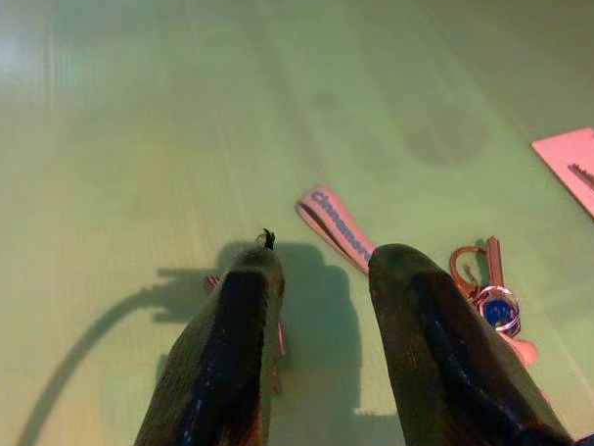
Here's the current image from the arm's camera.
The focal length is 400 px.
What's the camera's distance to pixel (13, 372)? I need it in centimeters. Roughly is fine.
Estimated at 16 cm.

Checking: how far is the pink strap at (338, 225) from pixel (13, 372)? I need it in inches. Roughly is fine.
~6 in

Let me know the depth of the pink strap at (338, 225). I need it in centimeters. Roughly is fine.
Its depth is about 19 cm.

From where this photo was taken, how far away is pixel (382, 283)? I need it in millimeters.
Estimated at 92 mm.

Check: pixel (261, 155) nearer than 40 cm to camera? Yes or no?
yes

